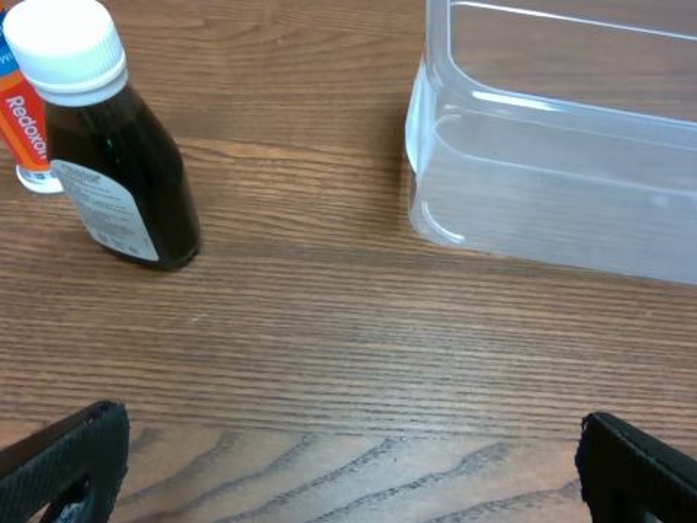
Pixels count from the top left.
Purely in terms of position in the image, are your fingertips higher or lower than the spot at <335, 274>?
Lower
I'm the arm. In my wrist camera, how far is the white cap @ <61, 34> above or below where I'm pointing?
72 millimetres up
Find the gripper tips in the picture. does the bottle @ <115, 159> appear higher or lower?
Higher
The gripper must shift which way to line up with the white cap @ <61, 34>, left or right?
Left
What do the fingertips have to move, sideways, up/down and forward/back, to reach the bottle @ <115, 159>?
83 millimetres left / 33 millimetres up / 93 millimetres forward
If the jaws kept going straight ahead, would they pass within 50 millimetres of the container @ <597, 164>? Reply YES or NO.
NO
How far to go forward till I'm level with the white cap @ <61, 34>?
81 millimetres
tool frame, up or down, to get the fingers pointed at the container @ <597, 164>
Up
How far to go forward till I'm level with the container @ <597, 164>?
119 millimetres
